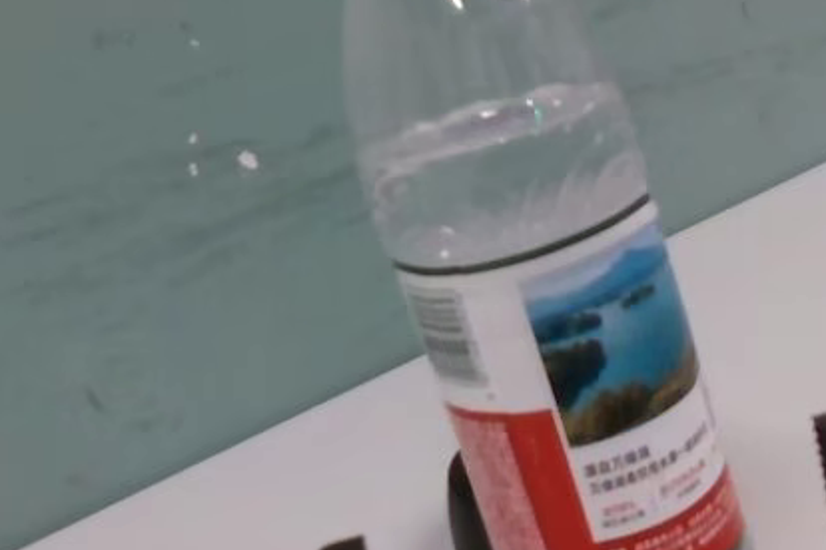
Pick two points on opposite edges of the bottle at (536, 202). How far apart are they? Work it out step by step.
True span ≈ 6.0 cm
Opposite edges: (386, 247), (642, 171)
Apparent span = √((642 − 386)² + (247 − 171)²) = 267 px
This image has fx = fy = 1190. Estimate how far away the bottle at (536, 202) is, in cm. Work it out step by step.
Distance = focal length × true span / apparent span = 1190 × 6.0 / 267 = 26.7 cm
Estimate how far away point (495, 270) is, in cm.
26.1
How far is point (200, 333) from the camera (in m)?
0.555
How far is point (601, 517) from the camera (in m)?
0.274
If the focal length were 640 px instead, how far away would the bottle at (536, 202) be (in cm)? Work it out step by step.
Distance = focal length × true span / apparent span = 640 × 6.0 / 267 = 14.4 cm
